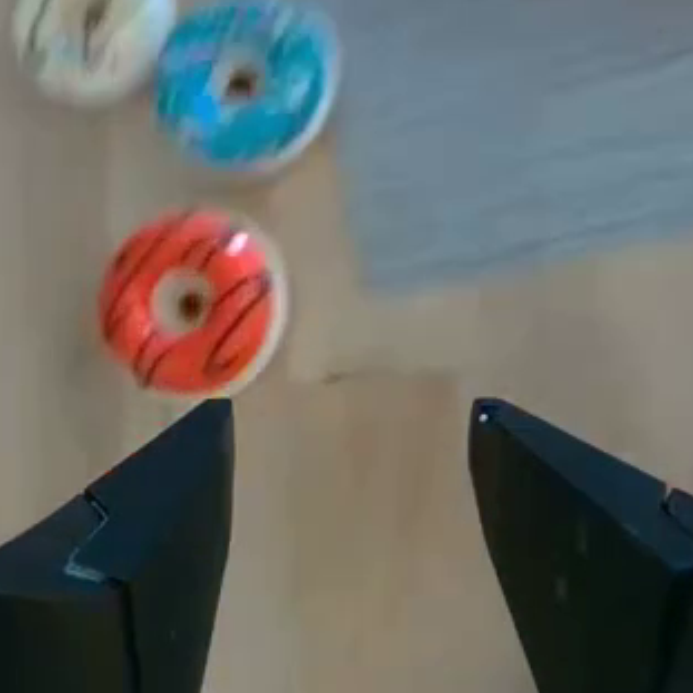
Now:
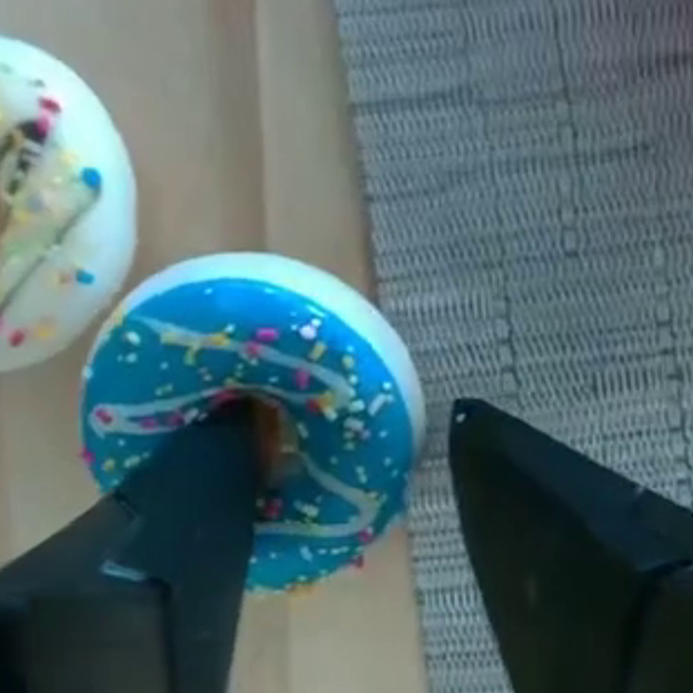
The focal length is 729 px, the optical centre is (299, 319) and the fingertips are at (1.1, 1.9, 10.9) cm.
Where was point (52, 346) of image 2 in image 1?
[129, 80]
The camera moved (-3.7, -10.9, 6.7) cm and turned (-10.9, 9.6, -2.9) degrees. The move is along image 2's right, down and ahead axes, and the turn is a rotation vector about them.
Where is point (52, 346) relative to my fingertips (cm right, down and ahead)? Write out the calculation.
In image 1: (129, 80)
Lens distortion: small
Without the rotation = (129, 80) rotated by (10.9, -9.6, 2.9) degrees = (-11, -119)
Parallax in y = -119 - 346 = -465 px
Pixels from centre = -119 - 319 = -438 px
Depth = (focal length * move down - pixels from centre * move ahead) / parallax = (729 * (-10.9) - (-438) * 6.7) / (-465) = (-7946.1 - (-2934.6)) / (-465) = -5011.5 / (-465) = 10.8 cm
Right of the camera = (x - centre x) * depth / focal length = (52 - 299) * 10.8 / 729 = -3.7 cm
Down from the camera = (y - centre y) * depth / focal length = (346 - 319) * 10.8 / 729 = 0.4 cm
From the fingertips = (right, down, depth) - fingertips = (-3.7, 0.4, 10.8) - (1.1, 1.9, 10.9) = (-4.8, -1.5, -0.1) cm
Between the fingers? maybe
